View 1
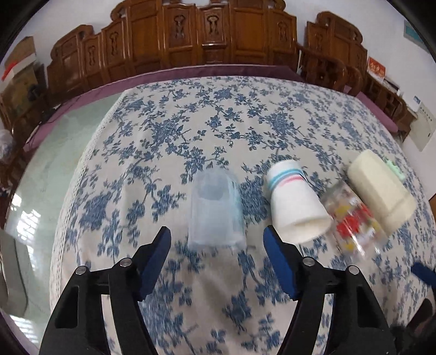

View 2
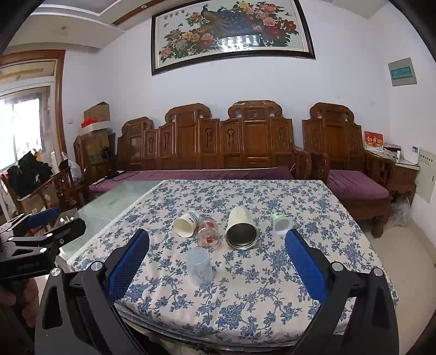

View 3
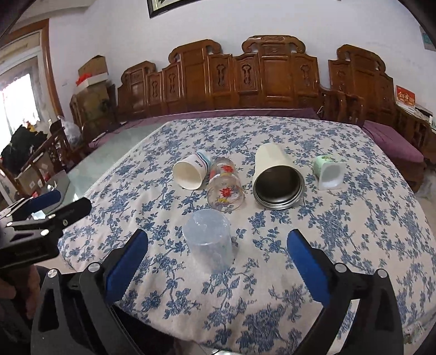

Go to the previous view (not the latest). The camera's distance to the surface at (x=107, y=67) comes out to 164.9 cm.
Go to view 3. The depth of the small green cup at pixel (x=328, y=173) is 29.8 cm.
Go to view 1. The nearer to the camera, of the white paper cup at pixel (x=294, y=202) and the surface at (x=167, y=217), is the white paper cup at pixel (x=294, y=202).
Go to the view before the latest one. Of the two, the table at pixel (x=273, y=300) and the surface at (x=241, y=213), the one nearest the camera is the table at pixel (x=273, y=300).
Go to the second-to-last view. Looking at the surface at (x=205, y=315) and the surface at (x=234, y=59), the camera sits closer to the surface at (x=205, y=315).
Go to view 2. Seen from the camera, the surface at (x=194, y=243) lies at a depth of 48.8 cm.
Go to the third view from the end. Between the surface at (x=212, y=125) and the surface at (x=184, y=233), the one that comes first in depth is the surface at (x=184, y=233).
